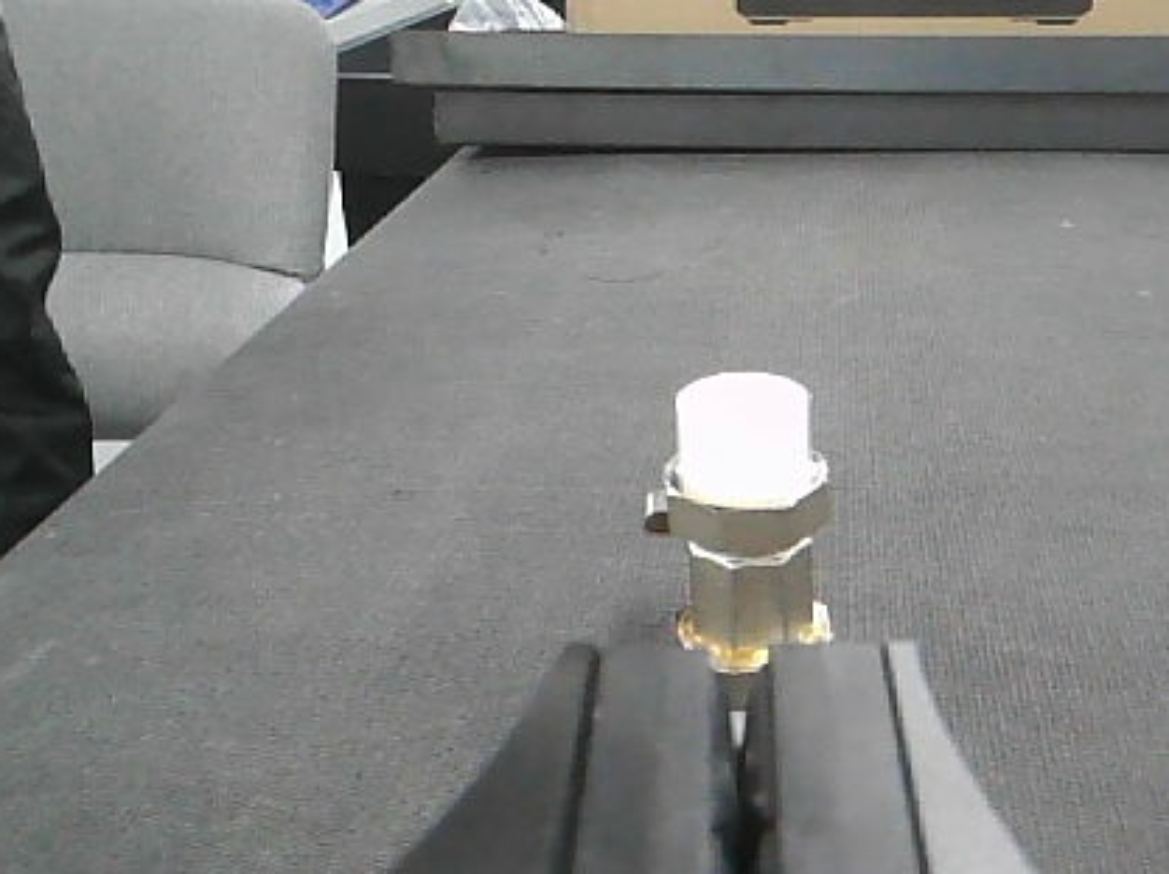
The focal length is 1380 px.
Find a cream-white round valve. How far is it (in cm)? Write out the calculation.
Pixel: (741, 418)
Opposite edges: (677, 441), (808, 441)
Size in the image = 808 - 677 = 131 px
Actual size ≈ 3.1 cm
Distance = focal length * actual size / size in the image = 1380 * 3.1 / 131 = 32.7 cm
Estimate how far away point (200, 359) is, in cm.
124.2
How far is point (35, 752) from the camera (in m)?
0.357
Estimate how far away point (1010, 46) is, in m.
0.921
